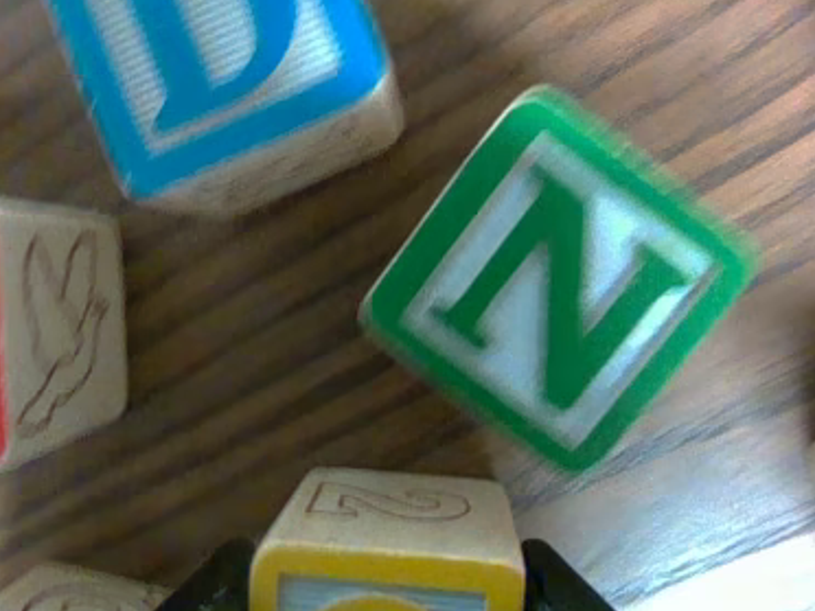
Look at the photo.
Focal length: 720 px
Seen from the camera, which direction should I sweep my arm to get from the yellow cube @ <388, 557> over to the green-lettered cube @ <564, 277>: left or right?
right

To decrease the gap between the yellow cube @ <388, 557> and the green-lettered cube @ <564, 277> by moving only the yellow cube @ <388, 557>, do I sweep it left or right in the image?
right

